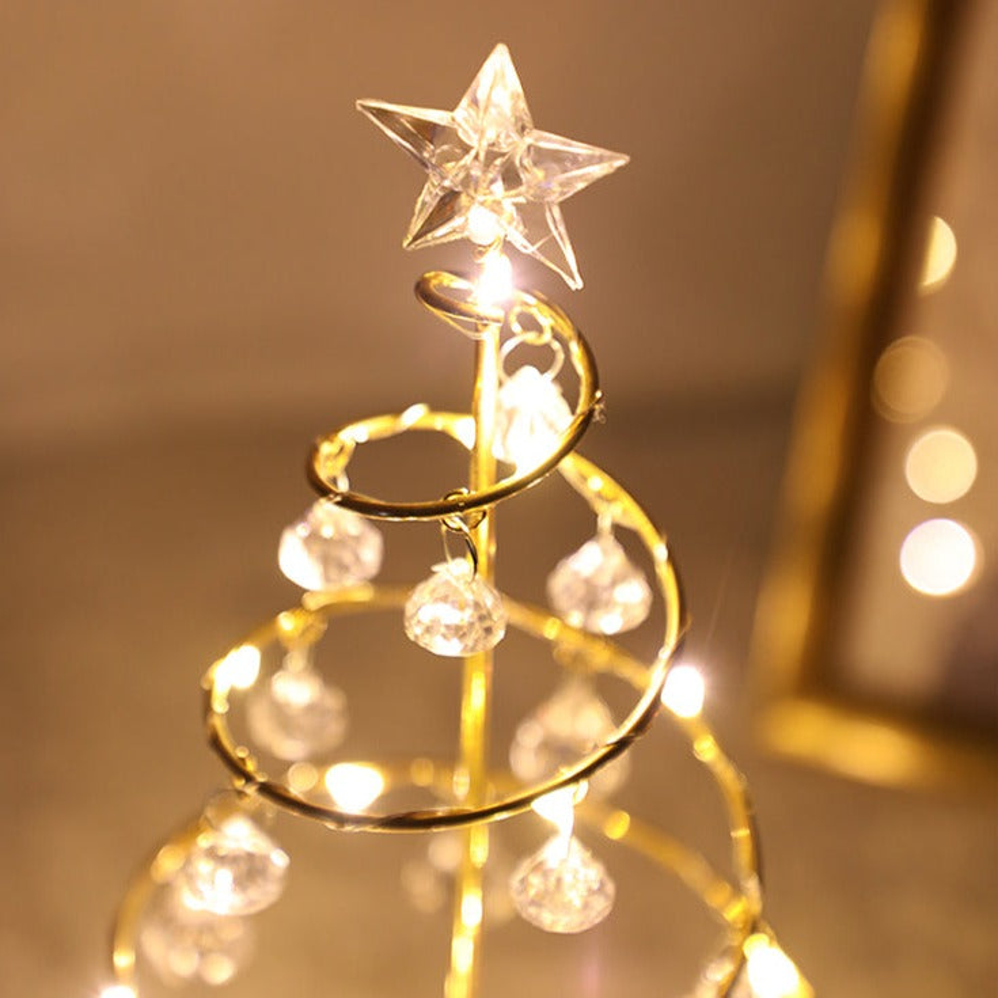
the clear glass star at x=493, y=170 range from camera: 441 mm
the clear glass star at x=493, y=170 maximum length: 54 mm
